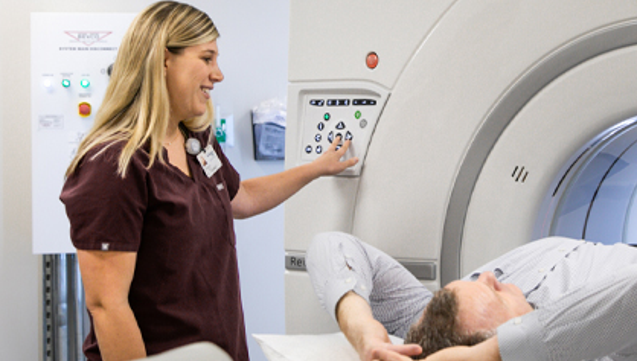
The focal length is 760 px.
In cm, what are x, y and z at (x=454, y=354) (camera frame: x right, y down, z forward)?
(21, 27, 116)

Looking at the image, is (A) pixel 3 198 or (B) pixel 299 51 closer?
(B) pixel 299 51

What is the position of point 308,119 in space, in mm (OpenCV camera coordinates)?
(-22, -144, 1800)

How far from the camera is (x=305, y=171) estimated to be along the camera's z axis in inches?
68.3

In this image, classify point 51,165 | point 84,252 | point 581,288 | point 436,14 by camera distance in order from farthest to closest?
1. point 51,165
2. point 436,14
3. point 84,252
4. point 581,288

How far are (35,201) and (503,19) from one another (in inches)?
77.9

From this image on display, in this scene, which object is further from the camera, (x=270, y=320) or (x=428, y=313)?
(x=270, y=320)

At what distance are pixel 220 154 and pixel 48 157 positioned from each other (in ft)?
4.58

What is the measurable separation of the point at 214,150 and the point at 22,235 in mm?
1780

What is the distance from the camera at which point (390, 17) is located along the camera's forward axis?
5.48 ft

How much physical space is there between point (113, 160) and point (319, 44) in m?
0.61

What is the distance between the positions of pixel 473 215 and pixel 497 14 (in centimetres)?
42

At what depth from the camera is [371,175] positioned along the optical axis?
5.62ft

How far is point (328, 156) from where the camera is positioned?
1730 mm

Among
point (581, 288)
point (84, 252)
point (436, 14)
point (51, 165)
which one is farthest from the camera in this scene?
point (51, 165)

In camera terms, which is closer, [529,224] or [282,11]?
[529,224]

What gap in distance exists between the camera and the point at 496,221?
160cm

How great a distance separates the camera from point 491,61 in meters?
1.55

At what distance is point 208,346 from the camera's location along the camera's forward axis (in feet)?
2.33

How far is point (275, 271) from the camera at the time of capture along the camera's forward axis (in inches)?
127

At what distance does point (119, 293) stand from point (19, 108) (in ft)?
6.47

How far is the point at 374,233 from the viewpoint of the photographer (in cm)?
170

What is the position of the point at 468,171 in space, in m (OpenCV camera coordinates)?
(0.32, -0.02, 1.59)
